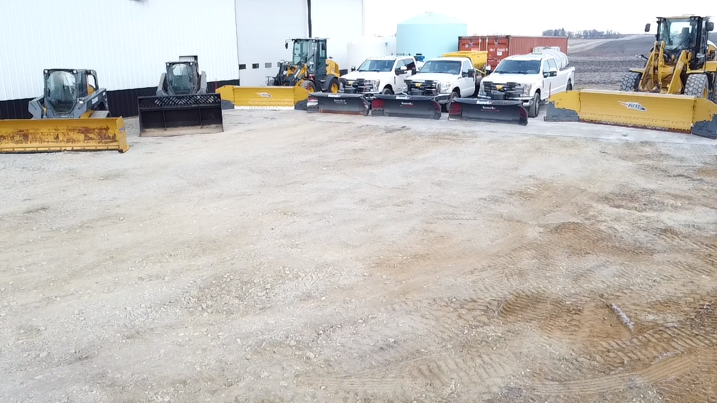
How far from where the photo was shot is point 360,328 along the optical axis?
4986mm

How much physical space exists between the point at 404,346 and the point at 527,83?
1376 cm

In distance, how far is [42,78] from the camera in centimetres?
1624

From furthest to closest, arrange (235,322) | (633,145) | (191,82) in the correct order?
(191,82) → (633,145) → (235,322)

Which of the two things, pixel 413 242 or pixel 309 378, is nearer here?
pixel 309 378

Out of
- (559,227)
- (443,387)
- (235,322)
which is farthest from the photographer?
(559,227)

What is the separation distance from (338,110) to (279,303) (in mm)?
13873

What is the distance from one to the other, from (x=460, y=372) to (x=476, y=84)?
17.5 meters

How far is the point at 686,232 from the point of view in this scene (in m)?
7.20

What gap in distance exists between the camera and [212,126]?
15.7 meters

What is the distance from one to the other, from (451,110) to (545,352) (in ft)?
41.9

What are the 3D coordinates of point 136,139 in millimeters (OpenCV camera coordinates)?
(-5527, -1546, 14498)

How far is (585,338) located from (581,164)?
6.95 meters

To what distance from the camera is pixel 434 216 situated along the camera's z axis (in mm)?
7974

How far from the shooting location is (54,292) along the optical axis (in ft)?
18.6

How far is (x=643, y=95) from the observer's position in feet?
47.6

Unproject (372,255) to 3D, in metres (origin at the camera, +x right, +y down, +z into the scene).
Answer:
(0.16, 0.61, 6.58)

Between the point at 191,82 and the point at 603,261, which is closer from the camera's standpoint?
the point at 603,261

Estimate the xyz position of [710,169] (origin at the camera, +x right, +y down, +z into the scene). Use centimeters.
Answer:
(622, -56, 1047)

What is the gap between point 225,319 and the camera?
5155mm

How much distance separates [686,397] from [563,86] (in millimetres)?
17107

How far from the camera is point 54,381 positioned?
4.25m

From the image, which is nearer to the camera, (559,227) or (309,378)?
(309,378)
